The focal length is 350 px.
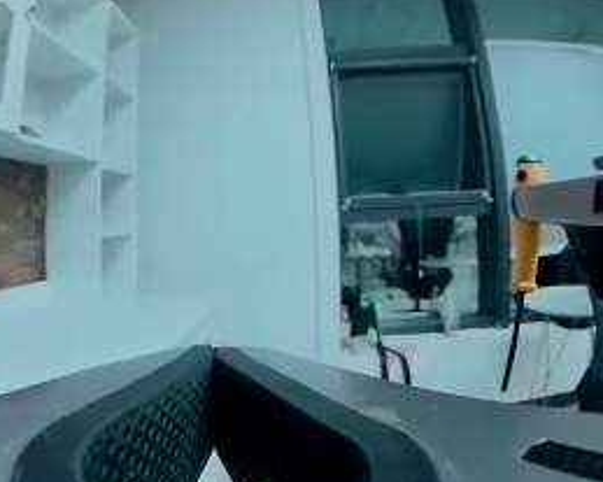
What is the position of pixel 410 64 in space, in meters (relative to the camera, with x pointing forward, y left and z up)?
(1.857, -0.652, 0.955)

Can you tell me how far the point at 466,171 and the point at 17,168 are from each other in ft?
7.256

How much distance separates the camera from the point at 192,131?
1580 mm

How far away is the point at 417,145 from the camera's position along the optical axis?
200.0 centimetres

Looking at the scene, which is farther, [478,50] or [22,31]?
[478,50]

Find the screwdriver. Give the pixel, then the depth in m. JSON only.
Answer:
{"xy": [529, 231], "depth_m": 0.243}

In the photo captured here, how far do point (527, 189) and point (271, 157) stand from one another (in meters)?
1.450

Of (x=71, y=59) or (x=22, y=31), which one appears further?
(x=71, y=59)

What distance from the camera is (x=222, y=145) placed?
62.74 inches

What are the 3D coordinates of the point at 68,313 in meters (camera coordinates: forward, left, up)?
(0.965, 0.716, -0.258)

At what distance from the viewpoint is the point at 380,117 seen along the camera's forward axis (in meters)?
1.971

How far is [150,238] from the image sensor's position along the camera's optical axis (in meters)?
1.595

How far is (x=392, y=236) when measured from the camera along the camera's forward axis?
204.4 cm

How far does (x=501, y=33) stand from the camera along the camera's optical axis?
1938mm

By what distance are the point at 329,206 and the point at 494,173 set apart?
101.9cm

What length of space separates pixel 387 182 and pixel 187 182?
1.101 m

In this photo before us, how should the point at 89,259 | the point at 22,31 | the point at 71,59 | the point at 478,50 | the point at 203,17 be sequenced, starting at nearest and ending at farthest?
the point at 22,31 < the point at 71,59 < the point at 89,259 < the point at 203,17 < the point at 478,50

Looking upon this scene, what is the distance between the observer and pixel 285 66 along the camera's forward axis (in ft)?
5.232
